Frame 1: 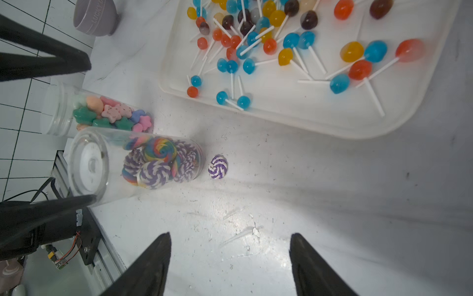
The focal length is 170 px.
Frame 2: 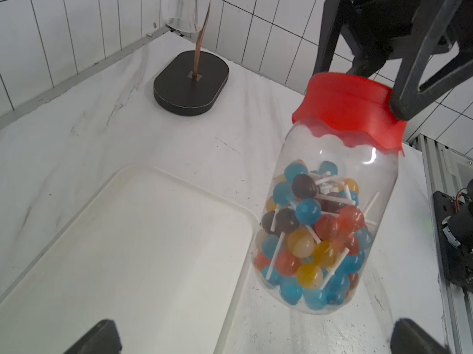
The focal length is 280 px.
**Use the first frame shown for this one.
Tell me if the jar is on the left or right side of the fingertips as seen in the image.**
left

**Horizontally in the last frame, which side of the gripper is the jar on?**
right

